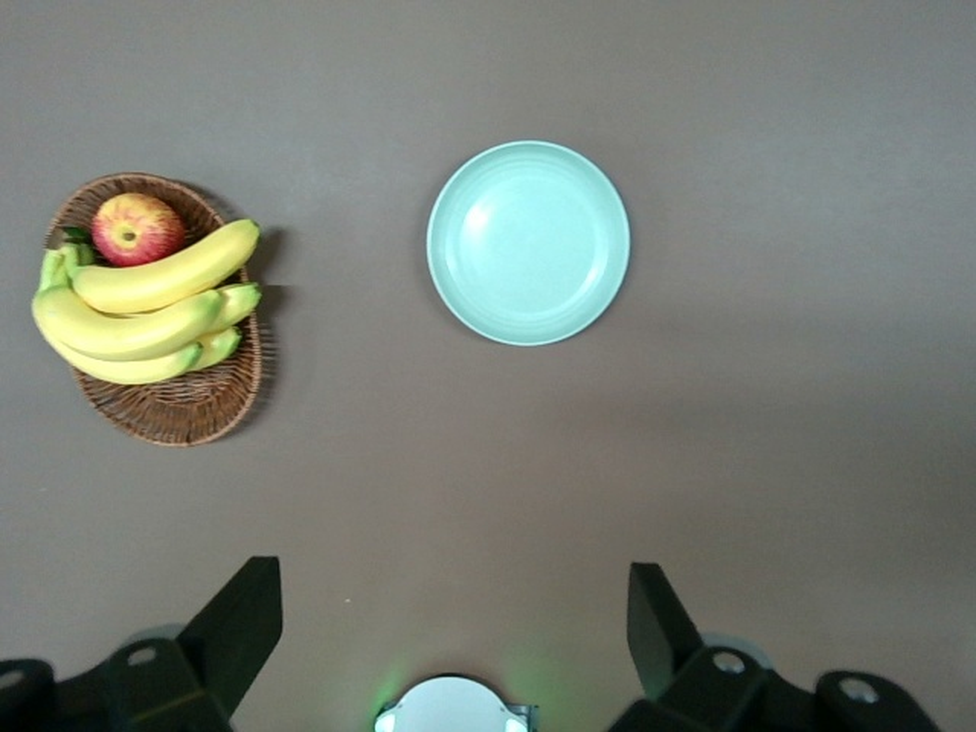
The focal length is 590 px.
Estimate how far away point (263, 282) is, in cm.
61.9
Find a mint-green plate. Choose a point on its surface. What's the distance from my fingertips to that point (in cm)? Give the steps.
Where the fingertips would meet: at (455, 596), depth ≈ 16.4 cm
Mint-green plate: at (526, 232), depth ≈ 59.8 cm
Forward = object depth − fingertip depth = 59.8 − 16.4 = 43.4 cm
Right of the fingertips ≈ 4.5 cm
Down from the fingertips ≈ -20.4 cm
Total distance = √(forward² + right² + down²) = √(43.4² + 4.5² + (-20.4)²) = 48.2 cm
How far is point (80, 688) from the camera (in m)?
0.10
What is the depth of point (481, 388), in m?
0.64
